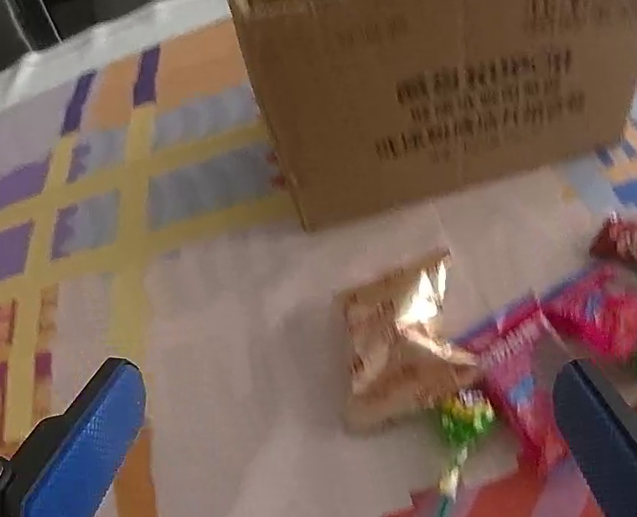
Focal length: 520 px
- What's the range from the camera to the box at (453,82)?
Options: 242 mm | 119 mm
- 242 mm
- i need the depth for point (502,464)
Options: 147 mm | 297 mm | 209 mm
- 209 mm
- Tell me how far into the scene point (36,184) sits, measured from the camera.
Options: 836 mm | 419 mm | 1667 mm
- 419 mm
